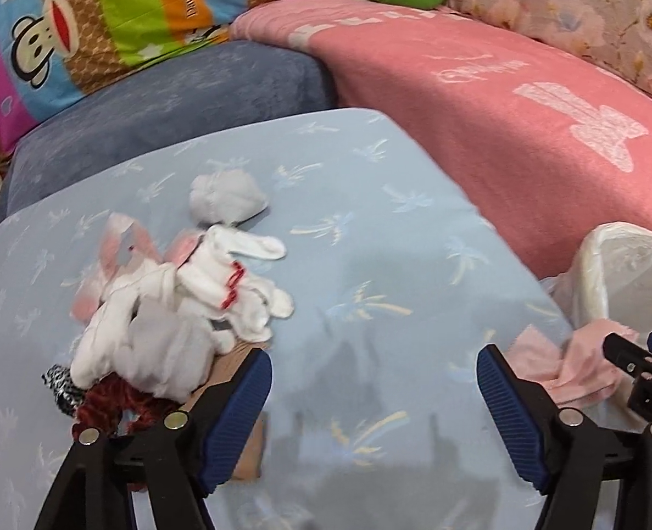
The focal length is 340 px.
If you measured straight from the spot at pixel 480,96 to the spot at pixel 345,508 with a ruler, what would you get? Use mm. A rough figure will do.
475mm.

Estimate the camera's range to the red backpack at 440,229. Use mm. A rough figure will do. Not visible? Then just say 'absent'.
absent

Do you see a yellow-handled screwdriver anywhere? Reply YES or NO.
NO.

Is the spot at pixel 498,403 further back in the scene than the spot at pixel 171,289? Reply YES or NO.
NO.

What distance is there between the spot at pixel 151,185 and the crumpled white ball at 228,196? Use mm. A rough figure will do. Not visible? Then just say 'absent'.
148mm.

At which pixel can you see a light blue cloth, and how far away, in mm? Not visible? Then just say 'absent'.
379,243, 276mm

